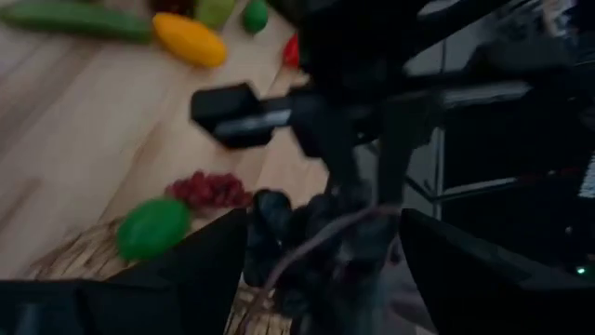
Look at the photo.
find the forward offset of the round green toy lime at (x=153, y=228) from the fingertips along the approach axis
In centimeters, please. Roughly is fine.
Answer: 20 centimeters
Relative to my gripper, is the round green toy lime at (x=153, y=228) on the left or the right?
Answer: left
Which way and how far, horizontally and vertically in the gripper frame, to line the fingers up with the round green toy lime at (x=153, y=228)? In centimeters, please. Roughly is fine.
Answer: left: 18 centimeters / down: 12 centimeters
